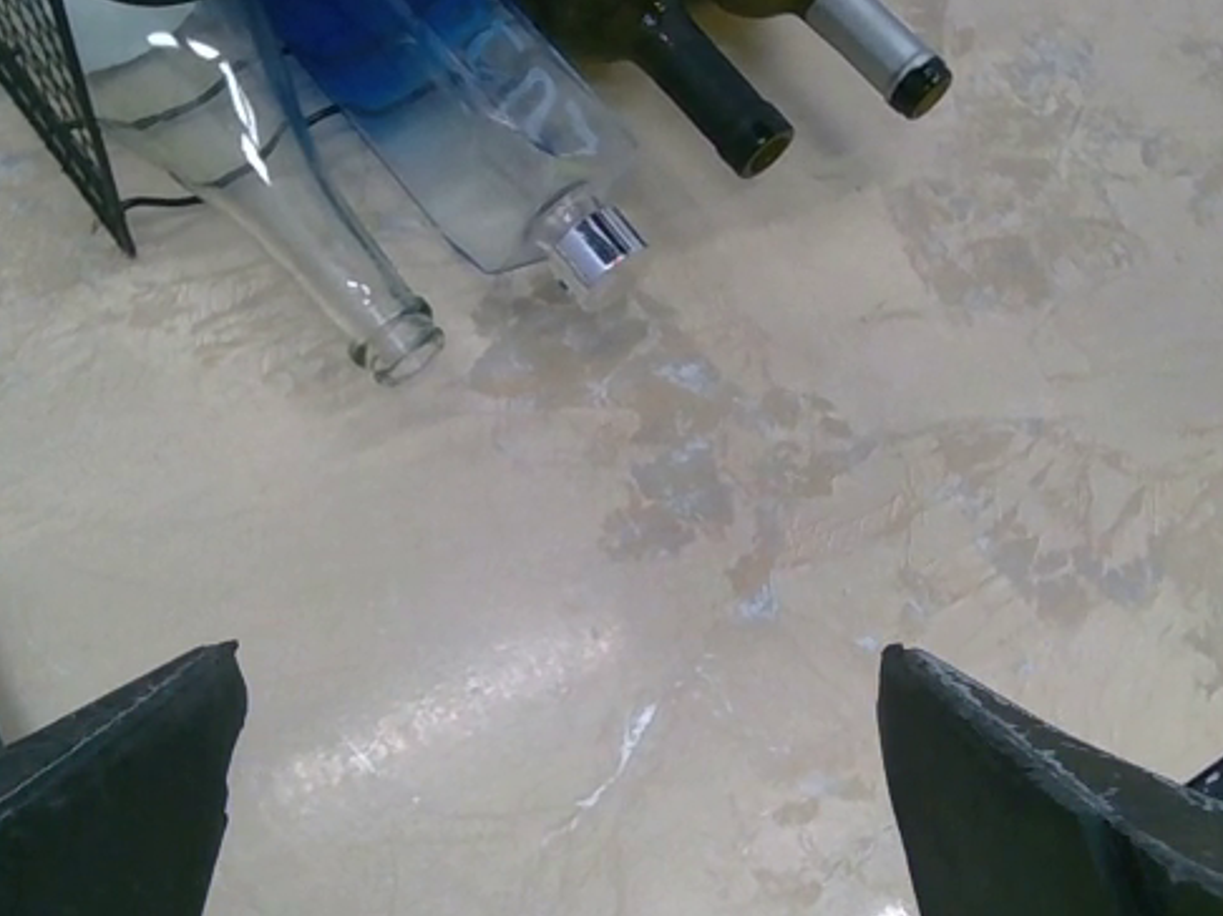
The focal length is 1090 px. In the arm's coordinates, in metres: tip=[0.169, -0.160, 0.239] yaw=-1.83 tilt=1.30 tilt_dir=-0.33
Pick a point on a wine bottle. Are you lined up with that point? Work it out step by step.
Wine bottle: at (471, 106)
Where the gripper would land if lowered vertically: (412, 863)
Gap right in the picture ~ -0.006 m, after correcting for the viewing angle (in raw pixels, the point is right of the landing spot)
Gap up in the picture ~ 0.249 m
Picture right, in the arm's axes = (cos(yaw), sin(yaw)) = (cos(-1.83), sin(-1.83)) = (-0.256, -0.967)
Picture up, in the arm's axes = (-sin(yaw), cos(yaw)) = (0.967, -0.256)
Move = gap right * picture right + gap up * picture up = -0.006 * (-0.256, -0.967) + 0.249 * (0.967, -0.256) = (0.242, -0.058) m
New position = tip + move = (0.169, -0.160) + (0.242, -0.058) = (0.411, -0.218) m
Length of the move = sqrt(0.242**2 + (-0.058)**2) = 0.249 m
Lined up (within 0.02 m)? 0.249 >= 0.02, so no
